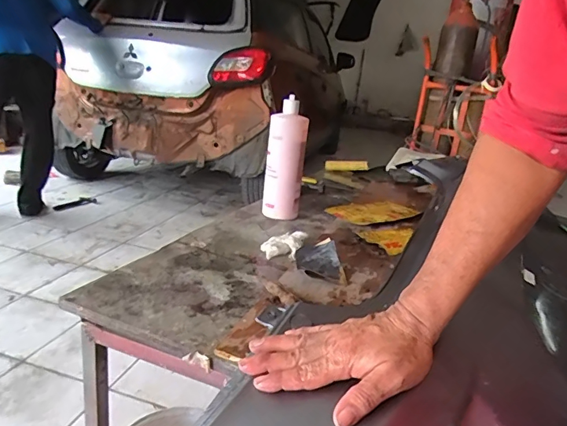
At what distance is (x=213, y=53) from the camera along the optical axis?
2.371 metres

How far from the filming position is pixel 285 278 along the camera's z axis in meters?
0.683

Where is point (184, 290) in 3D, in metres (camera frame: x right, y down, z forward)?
(-0.140, 0.110, 0.631)

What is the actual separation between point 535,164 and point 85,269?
1830 mm

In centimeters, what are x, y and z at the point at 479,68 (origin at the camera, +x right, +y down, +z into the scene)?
(114.7, -84.6, 260.3)

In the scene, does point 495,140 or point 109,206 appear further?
point 109,206

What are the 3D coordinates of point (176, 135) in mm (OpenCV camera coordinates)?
(-605, -438, 2519)

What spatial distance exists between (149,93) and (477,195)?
2.289m

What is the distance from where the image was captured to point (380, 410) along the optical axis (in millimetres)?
387

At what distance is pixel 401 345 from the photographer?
406 millimetres

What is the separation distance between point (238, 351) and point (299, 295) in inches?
6.01

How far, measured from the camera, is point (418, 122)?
8.970ft

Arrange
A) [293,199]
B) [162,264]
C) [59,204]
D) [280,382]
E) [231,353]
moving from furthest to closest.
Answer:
[59,204], [293,199], [162,264], [231,353], [280,382]

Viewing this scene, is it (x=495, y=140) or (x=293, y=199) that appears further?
(x=293, y=199)

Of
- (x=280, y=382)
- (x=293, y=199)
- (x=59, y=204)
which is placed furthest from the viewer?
(x=59, y=204)

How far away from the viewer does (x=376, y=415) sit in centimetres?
38.4

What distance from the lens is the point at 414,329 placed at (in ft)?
1.370

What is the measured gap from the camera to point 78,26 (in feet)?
7.767

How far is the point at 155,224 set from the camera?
95.68 inches

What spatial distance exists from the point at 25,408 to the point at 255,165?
164.3cm

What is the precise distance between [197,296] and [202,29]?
2.196m

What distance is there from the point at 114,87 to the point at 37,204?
803mm

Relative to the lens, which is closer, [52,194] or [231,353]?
[231,353]
